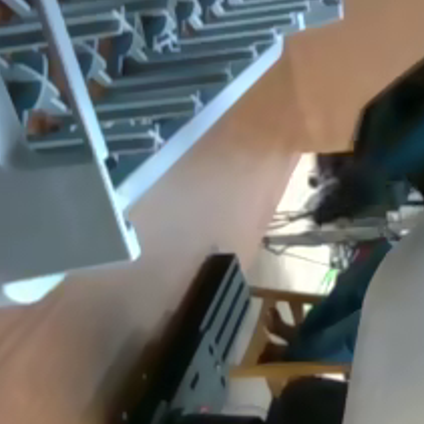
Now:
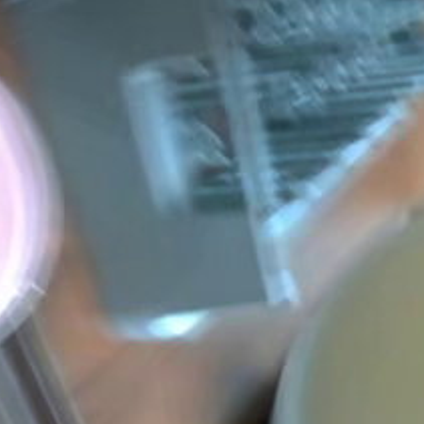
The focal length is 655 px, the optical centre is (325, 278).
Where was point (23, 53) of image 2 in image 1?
out of view
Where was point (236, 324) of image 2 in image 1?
[103, 283]
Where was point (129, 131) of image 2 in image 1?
out of view
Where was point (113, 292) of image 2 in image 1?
out of view
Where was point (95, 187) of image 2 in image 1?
out of view
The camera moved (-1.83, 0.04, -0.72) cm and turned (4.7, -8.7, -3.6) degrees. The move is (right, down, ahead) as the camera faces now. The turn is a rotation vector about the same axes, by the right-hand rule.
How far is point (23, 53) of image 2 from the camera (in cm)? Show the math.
In image 1: out of view, so can't triangulate
Estimated depth ≈ 27.1 cm
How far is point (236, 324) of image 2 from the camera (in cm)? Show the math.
In image 1: (103, 283)
Lens distortion: small
Without the rotation = (103, 283) rotated by (-4.7, 8.7, 3.6) degrees = (207, 325)
Shift in x = 207 - 236 = -29 px
Pixels from centre = 207 - 325 = -118 px
Depth = (focal length × move right - pixels from centre × move ahead) / shift = (655 × (-1.83) - (-118) × (-0.72)) / (-29) = (-1198.65 - 84.96) / (-29) = -1283.61 / (-29) = 44.3 cm
